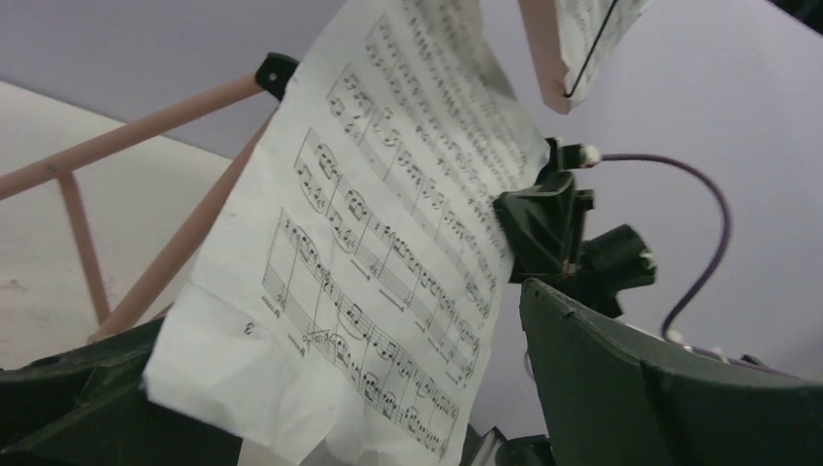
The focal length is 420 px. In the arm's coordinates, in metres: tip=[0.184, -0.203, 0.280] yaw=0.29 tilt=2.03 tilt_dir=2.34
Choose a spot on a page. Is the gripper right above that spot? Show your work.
Page: at (352, 308)
Spot straight below the gripper: (337, 343)
Error right in the picture ≈ -0.002 m
Error up in the picture ≈ 0.016 m
Picture right, in the arm's axes = (cos(yaw), sin(yaw)) = (cos(0.29), sin(0.29)) = (0.958, 0.286)
Picture up, in the arm's axes = (-sin(yaw), cos(yaw)) = (-0.286, 0.958)
Move = error right * picture right + error up * picture up = -0.002 * (0.958, 0.286) + 0.016 * (-0.286, 0.958) = (-0.006, 0.015) m
Target = tip + move = (0.184, -0.203) + (-0.006, 0.015) = (0.178, -0.188) m
Distance to move = sqrt((-0.006)^2 + 0.015^2) = 0.016 m
Lined up (within 0.02 m)? 0.016 < 0.02, so yes
